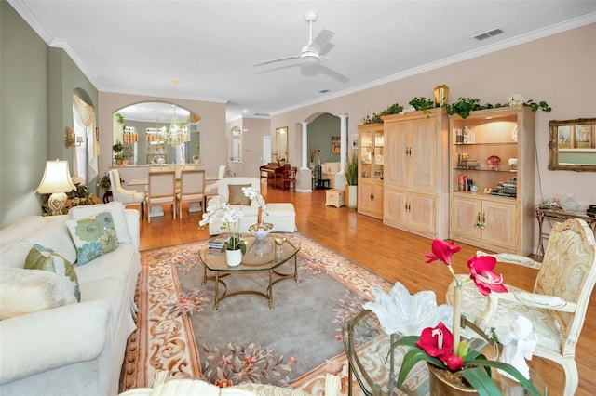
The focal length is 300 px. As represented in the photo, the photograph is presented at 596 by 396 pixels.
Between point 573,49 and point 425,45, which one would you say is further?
point 425,45

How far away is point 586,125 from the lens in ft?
11.6

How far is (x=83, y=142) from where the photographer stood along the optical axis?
602 cm

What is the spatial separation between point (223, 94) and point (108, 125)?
9.27ft

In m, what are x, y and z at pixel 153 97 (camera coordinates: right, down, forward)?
(-3.65, -2.55, 7.61)

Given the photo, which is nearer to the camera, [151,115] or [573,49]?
[573,49]

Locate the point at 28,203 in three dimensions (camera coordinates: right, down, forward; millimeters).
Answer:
(-3175, 60, 3555)

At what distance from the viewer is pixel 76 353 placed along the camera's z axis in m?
1.22

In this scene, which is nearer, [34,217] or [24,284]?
[24,284]

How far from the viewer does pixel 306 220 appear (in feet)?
20.1

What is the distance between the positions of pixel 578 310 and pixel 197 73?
6.28 m

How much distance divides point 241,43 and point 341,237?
10.8 ft

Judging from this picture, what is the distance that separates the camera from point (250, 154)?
1243 cm

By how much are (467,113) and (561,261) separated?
10.3ft

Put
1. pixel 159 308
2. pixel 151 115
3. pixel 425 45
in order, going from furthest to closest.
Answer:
pixel 151 115
pixel 425 45
pixel 159 308

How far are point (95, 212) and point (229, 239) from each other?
51.1 inches

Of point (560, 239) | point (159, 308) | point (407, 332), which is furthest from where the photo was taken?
point (159, 308)

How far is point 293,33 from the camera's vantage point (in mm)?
3943

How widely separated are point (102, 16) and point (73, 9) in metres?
0.28

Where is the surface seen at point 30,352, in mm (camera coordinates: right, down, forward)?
(-1007, 583, 1136)

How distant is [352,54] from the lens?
15.6ft

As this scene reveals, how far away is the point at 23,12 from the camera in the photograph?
336cm

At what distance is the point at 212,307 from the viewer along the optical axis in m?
2.69
